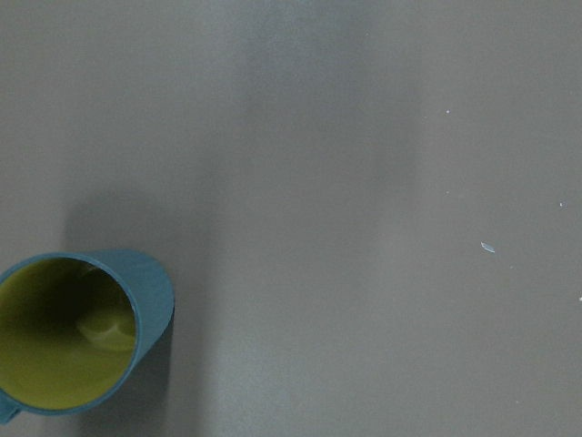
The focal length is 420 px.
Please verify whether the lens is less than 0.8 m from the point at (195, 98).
yes

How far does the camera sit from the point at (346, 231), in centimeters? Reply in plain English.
The point at (346, 231) appears at a camera distance of 32.5 cm.

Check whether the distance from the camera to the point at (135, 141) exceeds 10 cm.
yes

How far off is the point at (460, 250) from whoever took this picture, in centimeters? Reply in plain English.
The distance between the lens and the point at (460, 250) is 33.2 cm.

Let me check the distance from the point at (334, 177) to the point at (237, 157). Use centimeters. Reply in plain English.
Taking depth into account, the point at (334, 177) and the point at (237, 157) are 7.6 cm apart.

